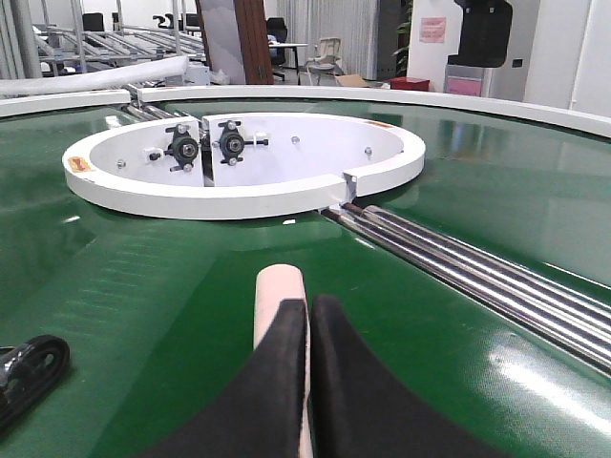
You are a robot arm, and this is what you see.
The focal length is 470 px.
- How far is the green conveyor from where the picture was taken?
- The depth is 459mm.
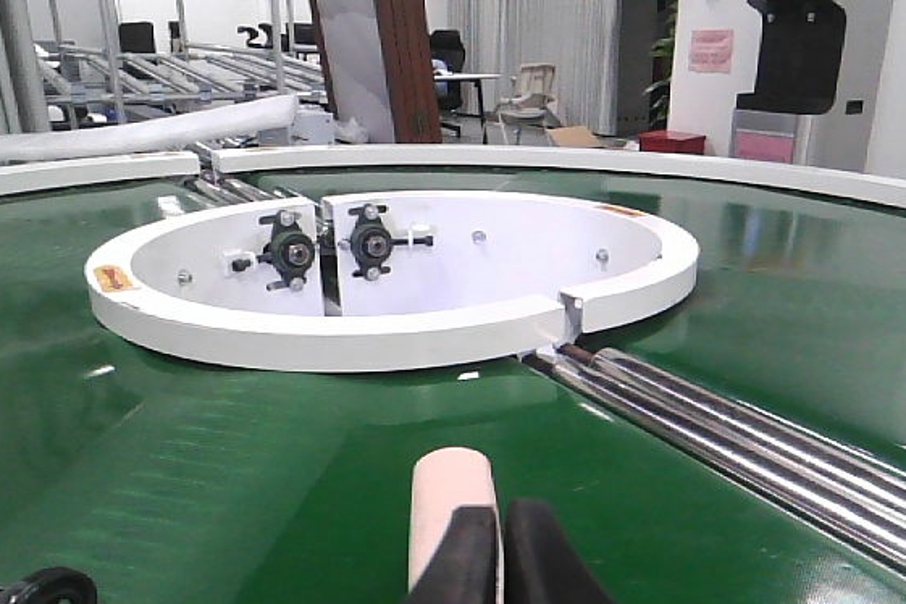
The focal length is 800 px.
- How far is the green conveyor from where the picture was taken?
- The depth is 460mm.
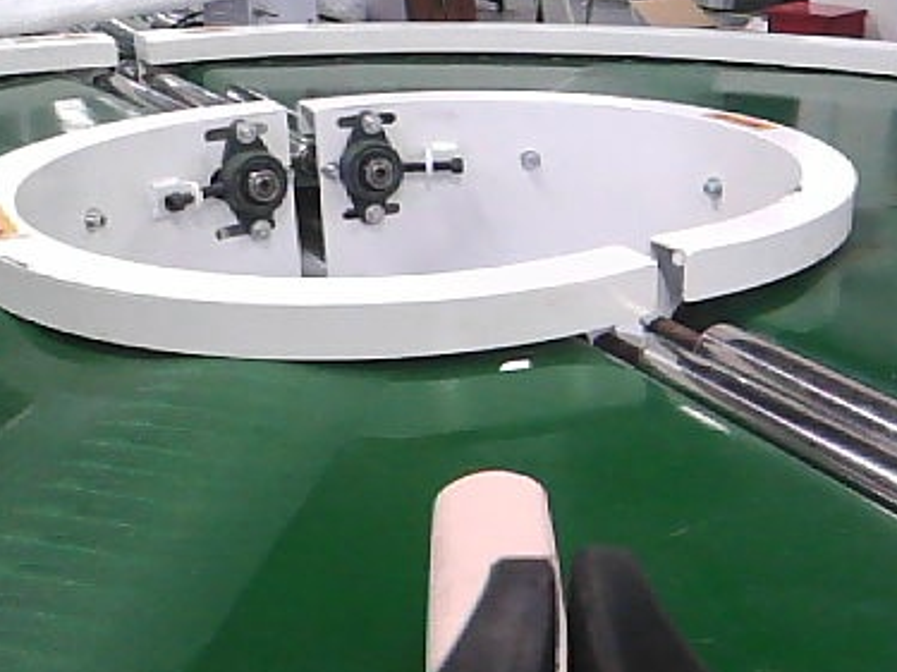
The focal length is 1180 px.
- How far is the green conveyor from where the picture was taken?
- The depth is 457mm.
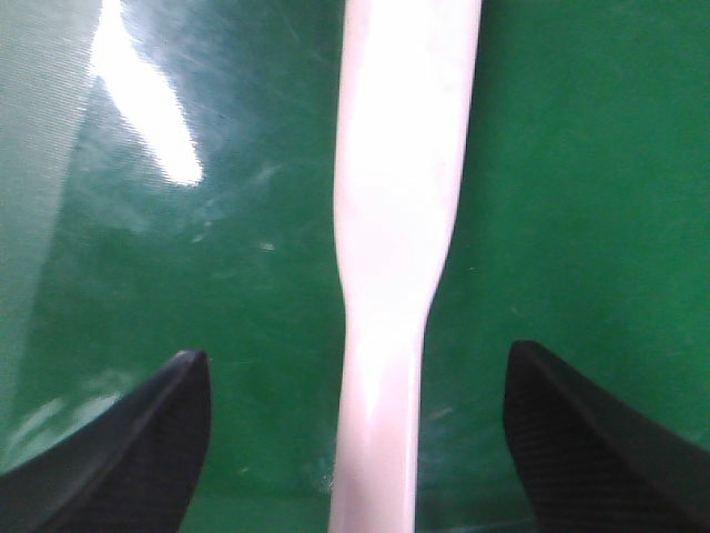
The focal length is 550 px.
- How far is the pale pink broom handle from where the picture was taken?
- The depth is 160mm.
